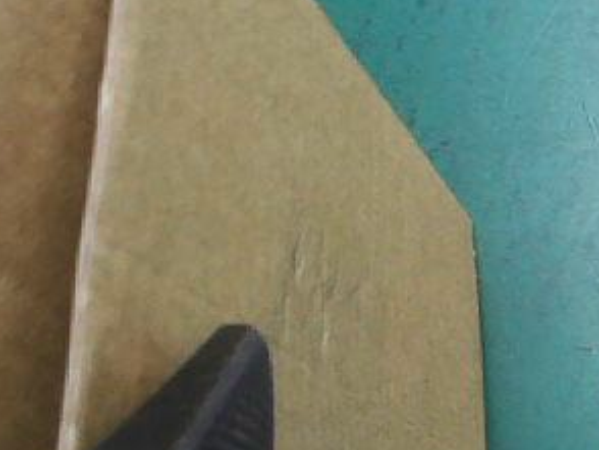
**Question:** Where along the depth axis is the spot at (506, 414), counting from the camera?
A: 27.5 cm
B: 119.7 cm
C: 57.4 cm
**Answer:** A

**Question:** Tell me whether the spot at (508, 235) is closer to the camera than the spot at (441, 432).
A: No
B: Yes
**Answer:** A

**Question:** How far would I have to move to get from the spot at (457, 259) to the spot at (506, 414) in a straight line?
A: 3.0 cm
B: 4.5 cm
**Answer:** B

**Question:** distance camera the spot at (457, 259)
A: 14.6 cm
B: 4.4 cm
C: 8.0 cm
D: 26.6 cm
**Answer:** D

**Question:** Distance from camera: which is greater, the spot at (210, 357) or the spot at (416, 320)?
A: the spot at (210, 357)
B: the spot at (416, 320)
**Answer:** B

